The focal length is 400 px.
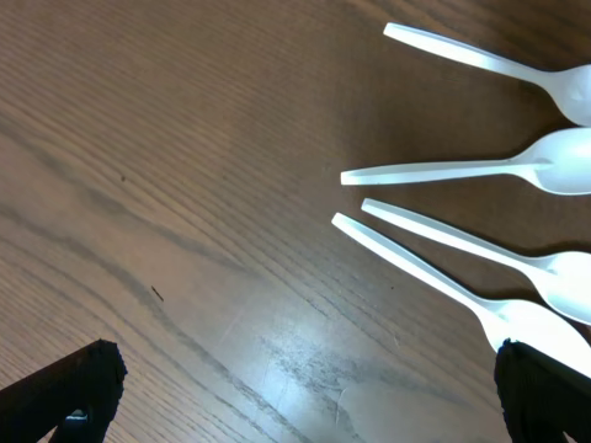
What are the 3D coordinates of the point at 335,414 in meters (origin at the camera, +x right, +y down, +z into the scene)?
(0.026, 0.122, 0.253)

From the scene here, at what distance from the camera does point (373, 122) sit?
25.3 centimetres

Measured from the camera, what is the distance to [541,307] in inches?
8.79

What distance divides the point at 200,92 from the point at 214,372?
193 mm

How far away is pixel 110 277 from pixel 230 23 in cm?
20.0

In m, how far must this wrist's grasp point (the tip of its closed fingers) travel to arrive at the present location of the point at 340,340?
0.166

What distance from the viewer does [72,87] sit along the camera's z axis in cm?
30.5

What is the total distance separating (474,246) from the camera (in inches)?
9.25

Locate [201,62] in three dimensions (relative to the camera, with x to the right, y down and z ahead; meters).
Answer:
(-0.066, -0.112, 0.282)

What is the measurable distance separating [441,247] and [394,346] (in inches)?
2.65

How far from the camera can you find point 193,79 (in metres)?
0.282

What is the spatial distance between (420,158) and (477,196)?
0.041 metres

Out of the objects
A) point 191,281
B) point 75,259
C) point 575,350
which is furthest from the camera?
point 75,259

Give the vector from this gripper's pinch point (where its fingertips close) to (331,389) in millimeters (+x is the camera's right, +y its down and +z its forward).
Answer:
(22, 73, 158)

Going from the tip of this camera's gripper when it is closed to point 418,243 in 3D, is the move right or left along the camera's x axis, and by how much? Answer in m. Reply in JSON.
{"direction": "right", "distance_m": 0.074}

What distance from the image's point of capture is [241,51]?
275 millimetres

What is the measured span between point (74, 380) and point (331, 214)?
194mm

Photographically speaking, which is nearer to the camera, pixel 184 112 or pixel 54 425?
pixel 54 425

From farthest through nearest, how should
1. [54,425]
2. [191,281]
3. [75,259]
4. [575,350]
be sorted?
[75,259], [191,281], [575,350], [54,425]

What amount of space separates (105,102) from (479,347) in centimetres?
30.6

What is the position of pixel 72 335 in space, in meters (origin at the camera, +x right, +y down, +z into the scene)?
(-0.165, 0.084, 0.298)

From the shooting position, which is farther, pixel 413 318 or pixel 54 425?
pixel 413 318

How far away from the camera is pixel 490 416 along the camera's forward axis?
23.2cm

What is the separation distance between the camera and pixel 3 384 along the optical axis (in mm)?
310

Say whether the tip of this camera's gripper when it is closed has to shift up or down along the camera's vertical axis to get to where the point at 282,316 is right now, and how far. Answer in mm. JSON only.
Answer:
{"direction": "down", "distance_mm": 29}

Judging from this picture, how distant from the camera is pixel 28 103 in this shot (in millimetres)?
313

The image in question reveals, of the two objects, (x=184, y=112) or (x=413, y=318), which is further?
(x=184, y=112)
